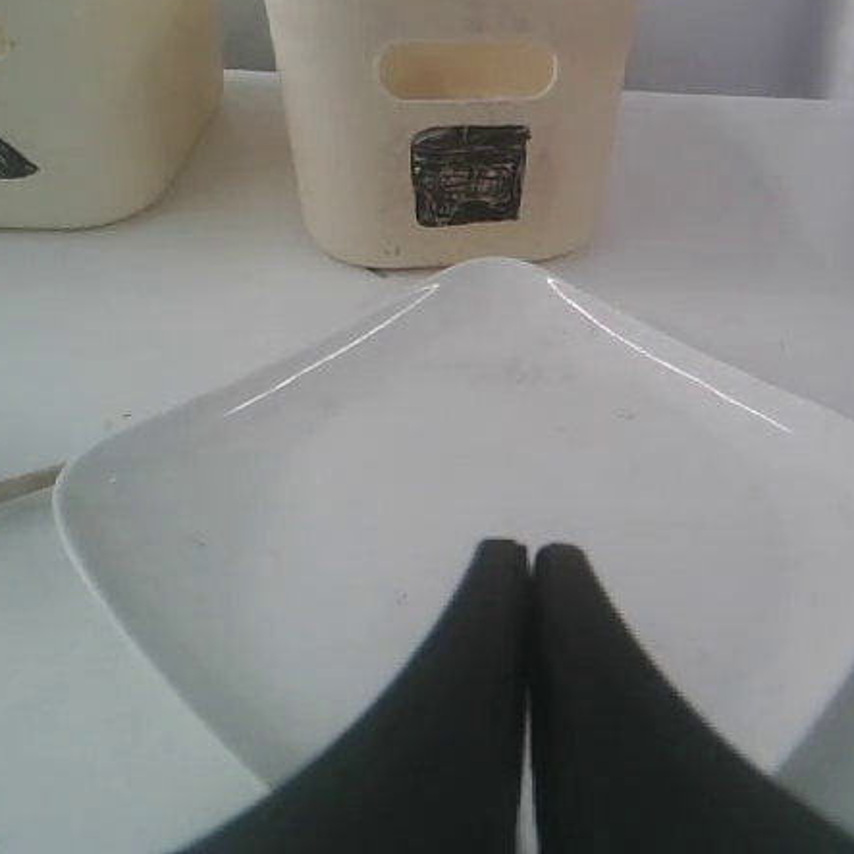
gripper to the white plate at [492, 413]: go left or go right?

Confirmed: left.

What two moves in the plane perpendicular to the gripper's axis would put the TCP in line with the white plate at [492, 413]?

It's 1.2 cm left and 9.6 cm down in the gripper's frame.

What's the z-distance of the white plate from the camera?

It's 40.8 cm away.

